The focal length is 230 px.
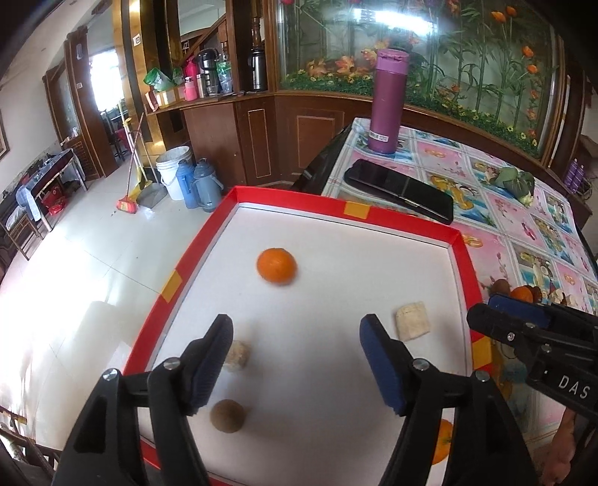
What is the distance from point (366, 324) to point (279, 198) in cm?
17.2

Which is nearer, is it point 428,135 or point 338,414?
point 338,414

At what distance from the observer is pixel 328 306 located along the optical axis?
17.6 centimetres

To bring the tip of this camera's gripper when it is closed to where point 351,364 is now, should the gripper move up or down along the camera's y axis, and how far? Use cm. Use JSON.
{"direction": "down", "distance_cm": 4.1}

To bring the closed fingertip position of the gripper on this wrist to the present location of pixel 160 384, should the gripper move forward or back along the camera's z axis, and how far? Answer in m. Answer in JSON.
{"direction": "back", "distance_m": 0.072}

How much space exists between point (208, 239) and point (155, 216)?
169.6cm

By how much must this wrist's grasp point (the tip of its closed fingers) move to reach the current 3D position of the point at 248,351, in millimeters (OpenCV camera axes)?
(-33, 32, 21)

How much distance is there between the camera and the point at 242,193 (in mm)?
241

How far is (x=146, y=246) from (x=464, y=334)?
65.02 inches

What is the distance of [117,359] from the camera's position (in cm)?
82.1

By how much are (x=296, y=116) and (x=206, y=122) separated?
0.561 m

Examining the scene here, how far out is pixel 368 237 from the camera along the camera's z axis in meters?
0.226

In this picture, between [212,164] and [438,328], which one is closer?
[438,328]

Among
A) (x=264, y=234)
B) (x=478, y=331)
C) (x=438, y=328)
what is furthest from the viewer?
(x=264, y=234)

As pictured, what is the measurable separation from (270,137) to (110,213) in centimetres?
168.9

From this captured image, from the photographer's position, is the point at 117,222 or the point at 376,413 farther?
the point at 117,222

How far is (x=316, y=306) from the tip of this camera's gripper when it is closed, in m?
0.049

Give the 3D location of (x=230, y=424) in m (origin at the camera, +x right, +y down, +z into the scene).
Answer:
(-0.038, 0.097, 0.104)

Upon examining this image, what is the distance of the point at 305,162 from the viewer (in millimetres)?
1375

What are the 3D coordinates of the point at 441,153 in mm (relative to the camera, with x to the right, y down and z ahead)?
(338, -241, 413)

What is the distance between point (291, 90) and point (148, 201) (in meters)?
1.425

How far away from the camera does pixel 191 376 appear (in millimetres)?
66

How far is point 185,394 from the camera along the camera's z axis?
6.1cm

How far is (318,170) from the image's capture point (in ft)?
1.109

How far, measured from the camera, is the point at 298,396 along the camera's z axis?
0.132 m

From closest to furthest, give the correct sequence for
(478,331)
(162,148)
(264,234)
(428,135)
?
(478,331) → (264,234) → (428,135) → (162,148)

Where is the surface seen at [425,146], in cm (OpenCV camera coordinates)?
(30.4, -25.9, 42.8)
